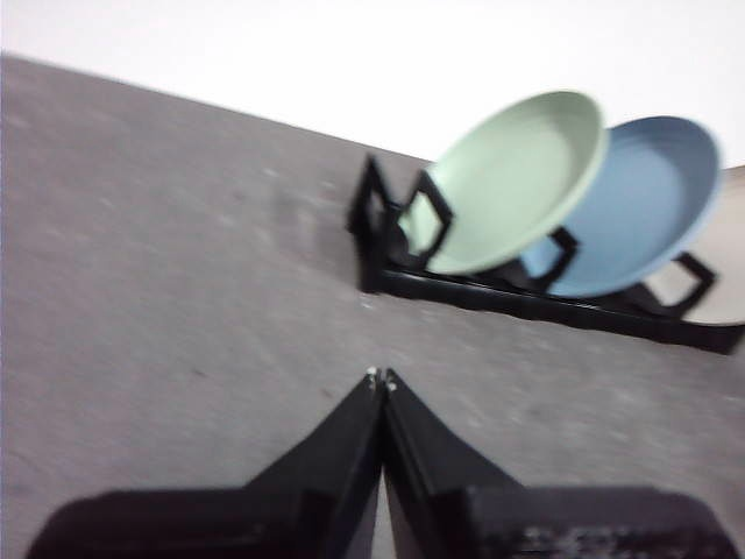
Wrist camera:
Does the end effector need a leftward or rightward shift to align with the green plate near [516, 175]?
right
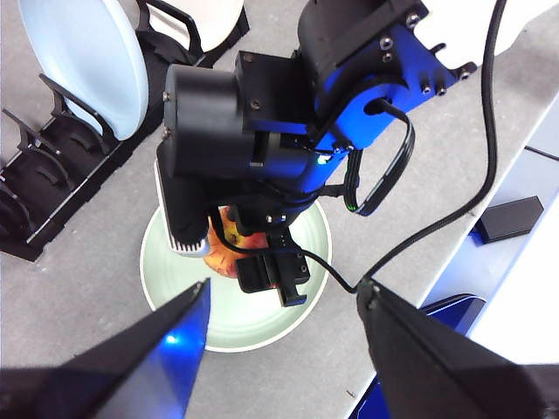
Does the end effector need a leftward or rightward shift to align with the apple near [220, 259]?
left
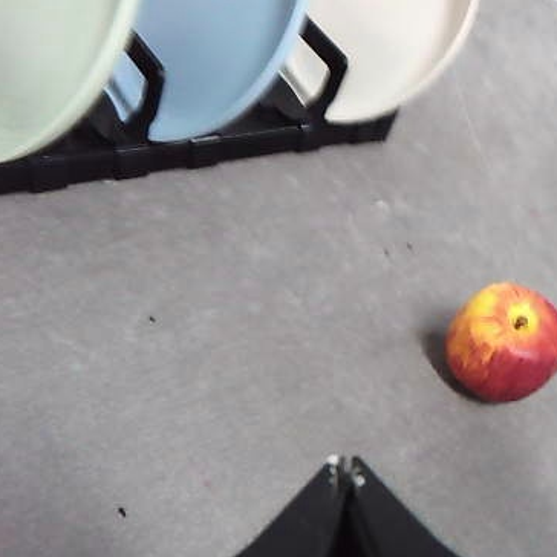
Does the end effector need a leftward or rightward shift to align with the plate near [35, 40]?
left
